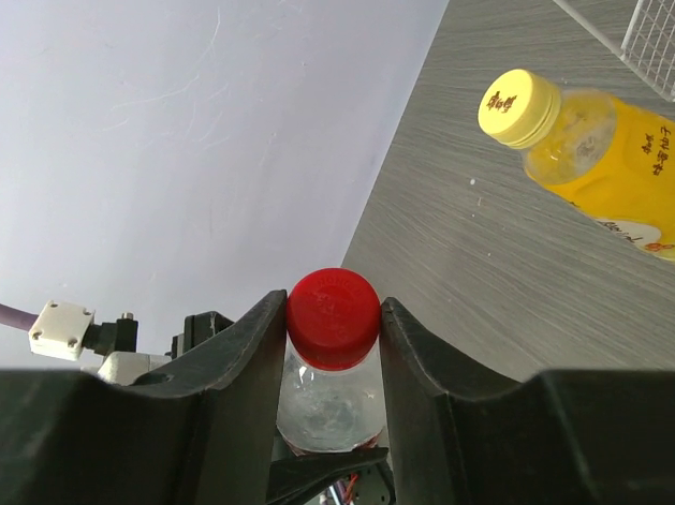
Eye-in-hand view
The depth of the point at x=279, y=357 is 12 centimetres.
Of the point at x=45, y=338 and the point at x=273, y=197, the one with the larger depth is the point at x=273, y=197.
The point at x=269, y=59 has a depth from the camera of 63 centimetres.
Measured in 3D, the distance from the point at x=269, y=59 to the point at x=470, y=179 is 36 centimetres.
